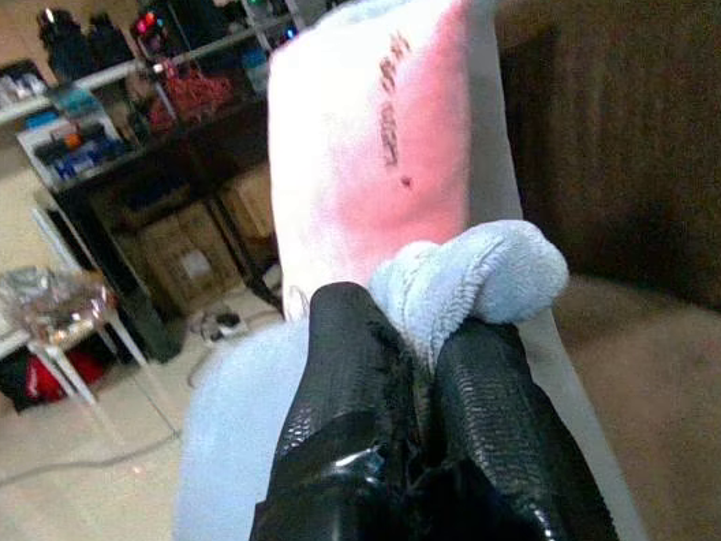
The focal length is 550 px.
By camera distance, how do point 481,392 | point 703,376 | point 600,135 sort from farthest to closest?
point 600,135 → point 703,376 → point 481,392

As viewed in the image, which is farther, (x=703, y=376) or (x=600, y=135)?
(x=600, y=135)

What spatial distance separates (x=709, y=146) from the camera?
0.48 m

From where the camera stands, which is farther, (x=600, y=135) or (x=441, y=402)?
(x=600, y=135)

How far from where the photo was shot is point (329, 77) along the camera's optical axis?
1.745 ft

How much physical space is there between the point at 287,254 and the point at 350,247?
10.8cm

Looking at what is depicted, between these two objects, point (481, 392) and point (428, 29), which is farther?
point (428, 29)

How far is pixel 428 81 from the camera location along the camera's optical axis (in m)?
0.48

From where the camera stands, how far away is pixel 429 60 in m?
0.48

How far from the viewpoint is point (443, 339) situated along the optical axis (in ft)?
0.25

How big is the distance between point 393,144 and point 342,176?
64mm

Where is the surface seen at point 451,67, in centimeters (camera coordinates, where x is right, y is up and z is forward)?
(8.0, 17.9, 48.5)

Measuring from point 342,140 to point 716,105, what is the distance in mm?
327

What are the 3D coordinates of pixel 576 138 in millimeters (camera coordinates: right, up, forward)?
(242, 147, 612)

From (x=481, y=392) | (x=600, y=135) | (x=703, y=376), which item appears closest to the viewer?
(x=481, y=392)

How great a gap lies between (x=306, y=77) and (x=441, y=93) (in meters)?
0.15

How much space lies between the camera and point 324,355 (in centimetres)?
7.4

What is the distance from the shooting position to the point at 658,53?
0.52 m

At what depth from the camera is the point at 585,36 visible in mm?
595

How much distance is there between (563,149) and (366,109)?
260 millimetres

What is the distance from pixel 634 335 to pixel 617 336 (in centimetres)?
1.5

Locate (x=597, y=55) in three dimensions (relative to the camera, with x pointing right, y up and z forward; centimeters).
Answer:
(25.2, 22.9, 58.0)

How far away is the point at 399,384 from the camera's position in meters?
0.07
